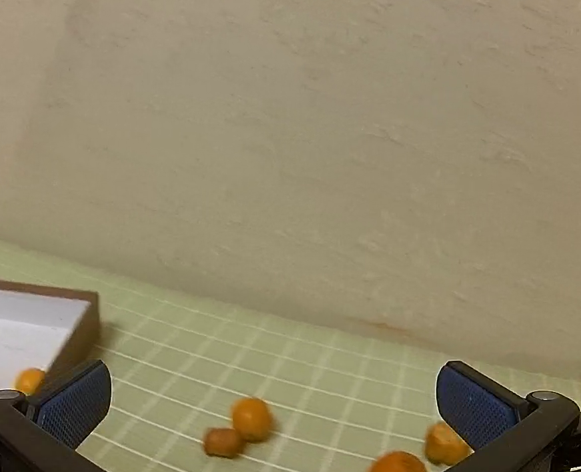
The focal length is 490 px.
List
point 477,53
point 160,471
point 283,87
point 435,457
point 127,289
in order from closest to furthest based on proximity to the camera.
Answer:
point 160,471 < point 435,457 < point 477,53 < point 283,87 < point 127,289

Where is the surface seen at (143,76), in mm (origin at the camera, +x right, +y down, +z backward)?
(-171, -187, -546)

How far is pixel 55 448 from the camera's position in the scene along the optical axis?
69 mm

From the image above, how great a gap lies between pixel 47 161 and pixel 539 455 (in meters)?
0.684

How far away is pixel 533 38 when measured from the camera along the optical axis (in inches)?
16.16

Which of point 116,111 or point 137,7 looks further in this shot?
point 116,111

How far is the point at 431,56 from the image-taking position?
448mm

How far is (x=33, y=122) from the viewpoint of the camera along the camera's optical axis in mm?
614

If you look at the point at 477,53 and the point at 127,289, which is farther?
the point at 127,289

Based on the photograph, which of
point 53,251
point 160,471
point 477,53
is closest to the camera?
point 160,471

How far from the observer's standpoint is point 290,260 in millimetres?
555

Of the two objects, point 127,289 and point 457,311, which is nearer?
point 457,311

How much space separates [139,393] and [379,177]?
1.015 ft

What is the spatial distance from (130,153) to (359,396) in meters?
0.385

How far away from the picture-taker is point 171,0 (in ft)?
1.668

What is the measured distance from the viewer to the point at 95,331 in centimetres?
45.6

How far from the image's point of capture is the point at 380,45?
460 millimetres

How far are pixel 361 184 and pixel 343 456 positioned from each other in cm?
27.0

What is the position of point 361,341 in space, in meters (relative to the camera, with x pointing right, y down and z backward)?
(0.075, 0.110, -0.510)

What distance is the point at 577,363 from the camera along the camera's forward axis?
47.8 centimetres

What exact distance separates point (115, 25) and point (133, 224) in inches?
9.82

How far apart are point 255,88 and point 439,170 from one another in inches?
8.21

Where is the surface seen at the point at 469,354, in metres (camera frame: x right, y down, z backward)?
(0.199, 0.130, -0.518)
